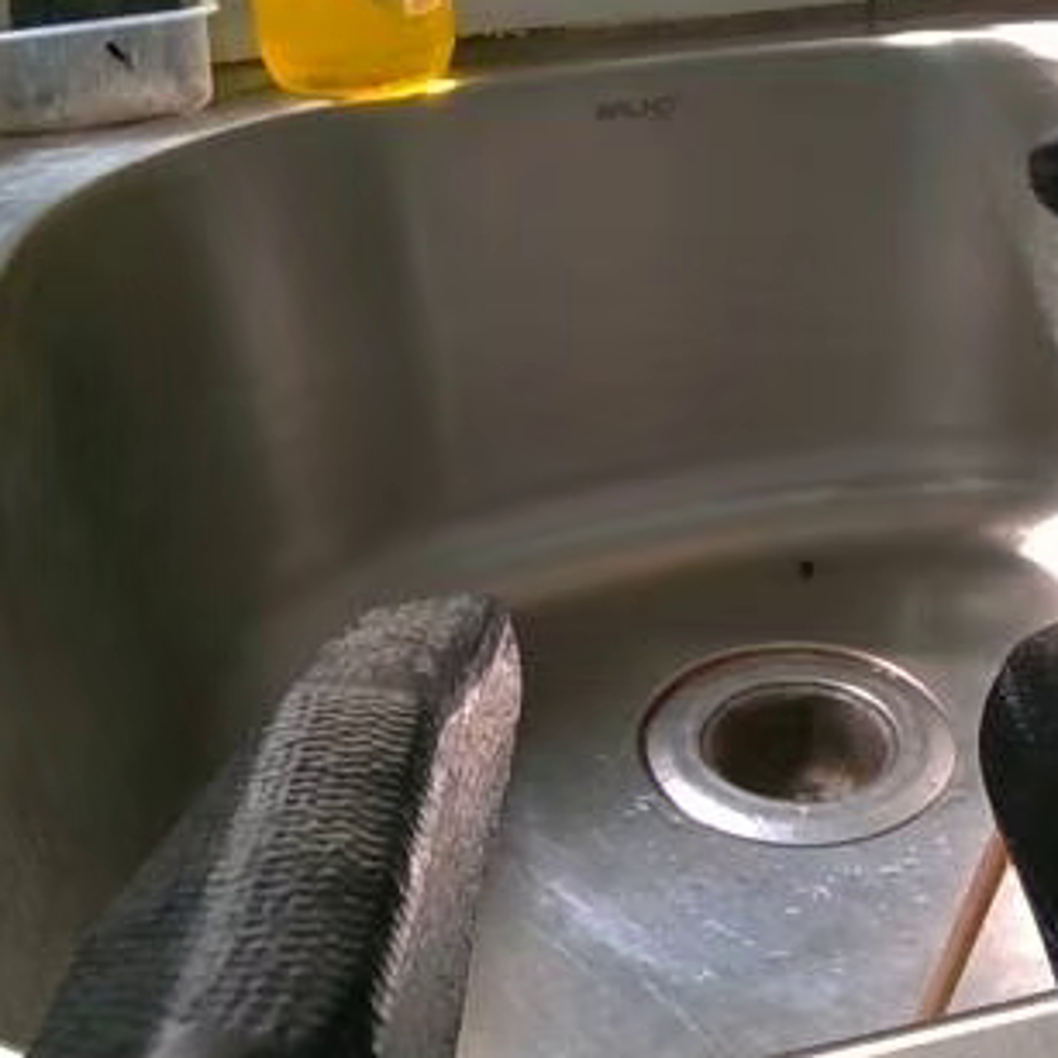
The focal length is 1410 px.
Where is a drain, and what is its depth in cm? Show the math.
Location: (780, 742)
Edges: (642, 744), (952, 744)
Size in pixels = 952 - 642 = 310 px
Real size ≈ 10.6 cm
Distance from the camera = focal length · real size / size in pixels = 1410 · 10.6 / 310 = 48.2 cm
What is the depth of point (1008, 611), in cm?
53.9
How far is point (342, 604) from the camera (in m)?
0.498
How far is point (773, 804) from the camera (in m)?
0.457
